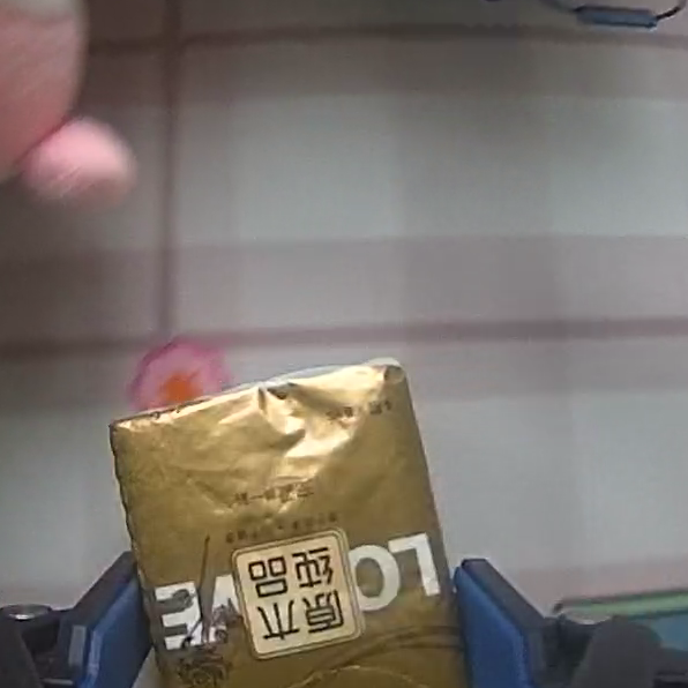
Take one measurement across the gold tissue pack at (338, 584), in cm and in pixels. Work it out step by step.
Real size ≈ 4.7 cm
Edges: (151, 627), (445, 561)
Size in pixels = √((445 - 151)² + (627 - 561)²) = 301 px
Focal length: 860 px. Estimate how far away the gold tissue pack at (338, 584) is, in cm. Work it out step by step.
Distance = focal length · real size / size in pixels = 860 · 4.7 / 301 = 13.4 cm
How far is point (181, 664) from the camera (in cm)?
12.6
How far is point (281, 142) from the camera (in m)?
0.20
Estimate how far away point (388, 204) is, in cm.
19.6
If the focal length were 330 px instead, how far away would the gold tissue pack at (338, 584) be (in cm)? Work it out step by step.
Distance = focal length · real size / size in pixels = 330 · 4.7 / 301 = 5.2 cm
